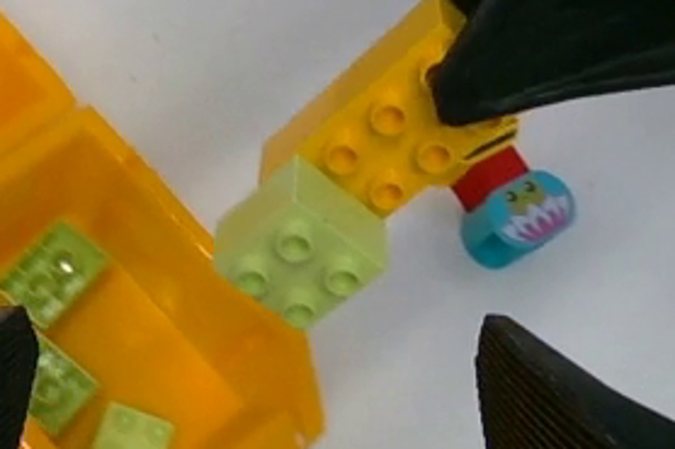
The lime green studded brick @ (299, 248) sits 22.8 centimetres from the camera.
Width-wise, the lime green studded brick @ (299, 248) comes in at 3.6 centimetres.
The distance from the yellow lego @ (375, 134) to the lime green studded brick @ (299, 248) is 3.3 centimetres.
